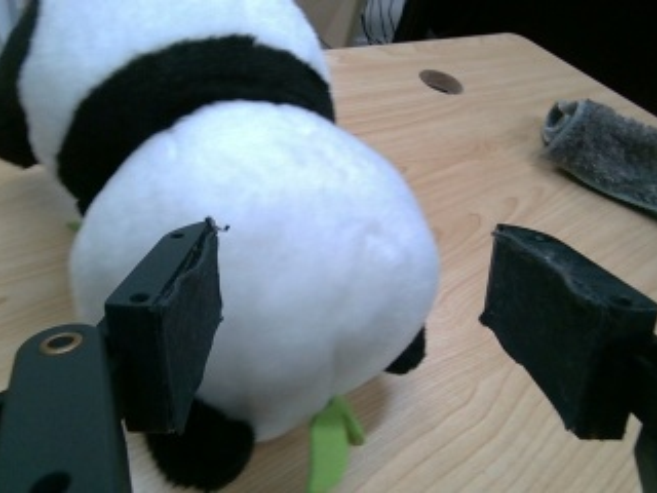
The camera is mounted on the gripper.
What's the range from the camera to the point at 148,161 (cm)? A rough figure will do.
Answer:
13 cm, roughly.
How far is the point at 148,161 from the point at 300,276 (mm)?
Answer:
The distance is about 58 mm.
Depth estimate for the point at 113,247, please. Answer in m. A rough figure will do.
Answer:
Maybe 0.12 m.
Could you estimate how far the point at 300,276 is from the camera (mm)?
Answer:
Looks like 129 mm.
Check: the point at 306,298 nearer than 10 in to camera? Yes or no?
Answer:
yes
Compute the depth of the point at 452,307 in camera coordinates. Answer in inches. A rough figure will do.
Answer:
It's about 10 in away.
